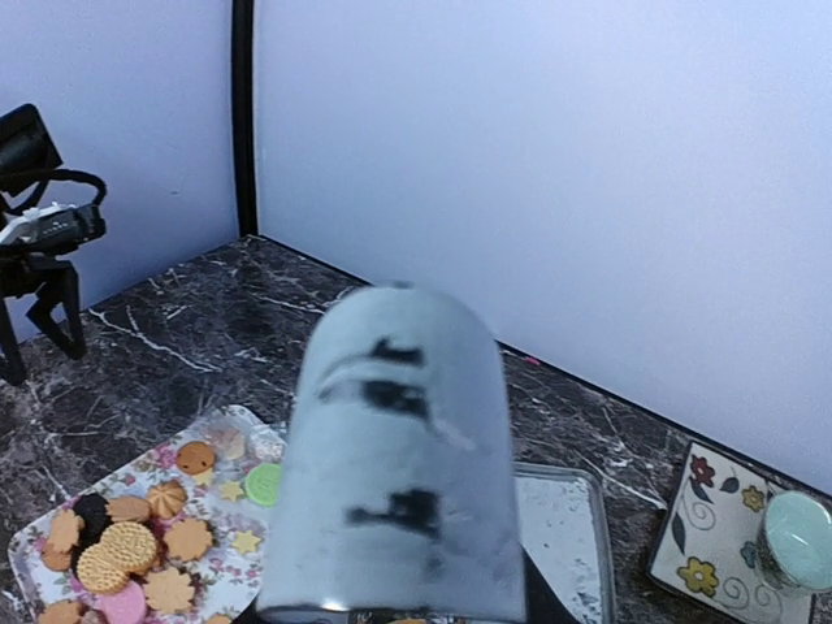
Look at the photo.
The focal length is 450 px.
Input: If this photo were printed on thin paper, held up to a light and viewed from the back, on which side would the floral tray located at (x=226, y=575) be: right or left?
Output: Right.
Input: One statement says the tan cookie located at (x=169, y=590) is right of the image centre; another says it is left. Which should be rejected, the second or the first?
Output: The first.
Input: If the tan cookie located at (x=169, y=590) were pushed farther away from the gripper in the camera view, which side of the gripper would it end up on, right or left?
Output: Left.
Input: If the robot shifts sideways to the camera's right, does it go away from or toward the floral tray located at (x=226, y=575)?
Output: Away from.
